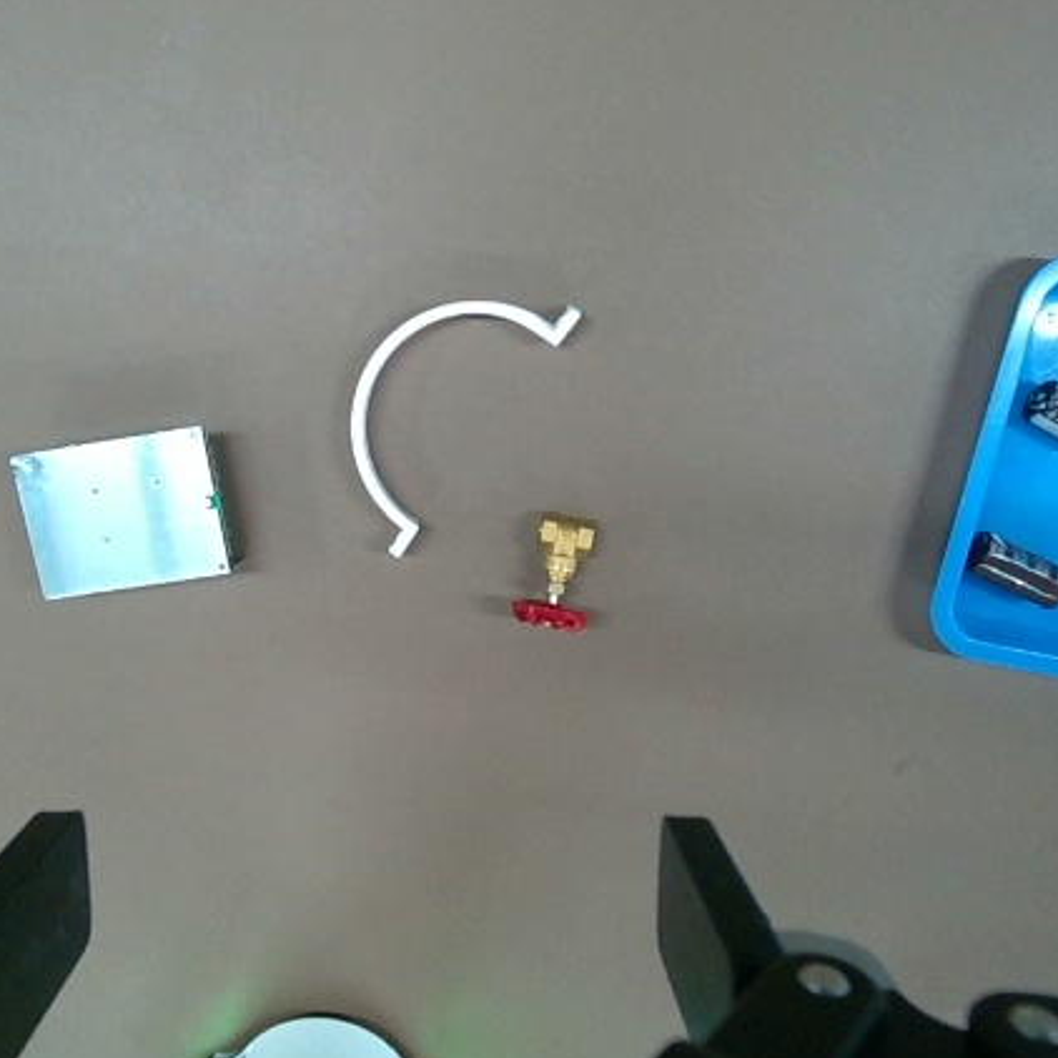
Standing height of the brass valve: 1.1 in
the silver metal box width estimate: 5.2 in
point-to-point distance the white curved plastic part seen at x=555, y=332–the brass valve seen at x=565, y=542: 5.3 in
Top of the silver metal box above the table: 1.3 in
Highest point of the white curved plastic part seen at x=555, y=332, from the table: 0.9 in
